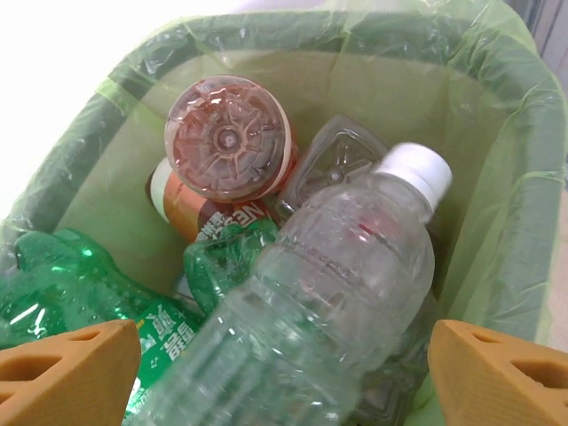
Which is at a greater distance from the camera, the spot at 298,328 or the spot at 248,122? spot at 248,122
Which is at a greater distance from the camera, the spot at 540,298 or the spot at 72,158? spot at 72,158
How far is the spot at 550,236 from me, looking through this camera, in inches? 4.2
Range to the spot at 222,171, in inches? 6.4
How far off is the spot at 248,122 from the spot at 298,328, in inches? 3.7
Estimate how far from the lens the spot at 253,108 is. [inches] 6.3
